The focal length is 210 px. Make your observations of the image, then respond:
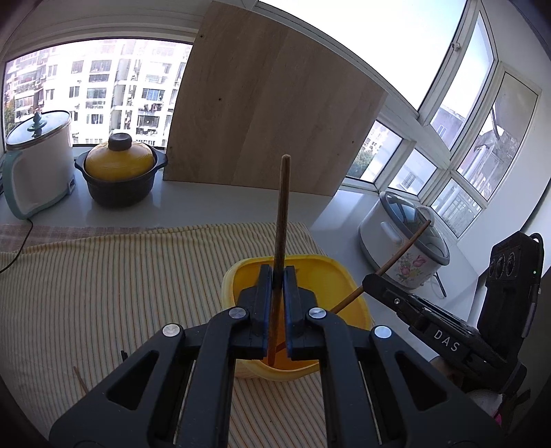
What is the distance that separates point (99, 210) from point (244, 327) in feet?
1.32

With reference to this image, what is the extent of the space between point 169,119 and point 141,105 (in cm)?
8.8

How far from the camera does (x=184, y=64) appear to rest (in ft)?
1.20

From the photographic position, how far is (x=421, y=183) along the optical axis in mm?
1315

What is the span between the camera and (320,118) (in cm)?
50.1

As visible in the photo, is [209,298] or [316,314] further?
[209,298]

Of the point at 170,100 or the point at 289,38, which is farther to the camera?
the point at 170,100

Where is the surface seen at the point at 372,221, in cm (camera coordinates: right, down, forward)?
(24.6, 0.8, 50.5)

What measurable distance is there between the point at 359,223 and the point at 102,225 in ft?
2.28

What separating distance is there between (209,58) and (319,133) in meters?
0.34

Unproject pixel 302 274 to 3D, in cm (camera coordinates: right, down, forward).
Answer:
(3.2, 6.7, 24.6)

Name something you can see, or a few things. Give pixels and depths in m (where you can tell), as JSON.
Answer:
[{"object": "yellow square container", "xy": [345, 291]}, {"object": "wooden board", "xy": [276, 103], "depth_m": 0.431}, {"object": "striped cloth", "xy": [121, 293], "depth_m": 0.224}, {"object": "white cooker", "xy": [38, 162]}, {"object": "yellow-lidded dark pot", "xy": [119, 169], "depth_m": 0.285}, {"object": "brown wooden chopstick", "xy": [283, 214]}]

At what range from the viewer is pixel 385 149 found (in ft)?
2.86

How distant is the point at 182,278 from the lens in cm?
29.0

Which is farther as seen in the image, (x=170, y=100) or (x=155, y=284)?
(x=170, y=100)

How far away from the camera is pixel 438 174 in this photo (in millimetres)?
1254

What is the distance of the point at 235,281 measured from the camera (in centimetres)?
17.8

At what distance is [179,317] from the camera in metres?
0.24
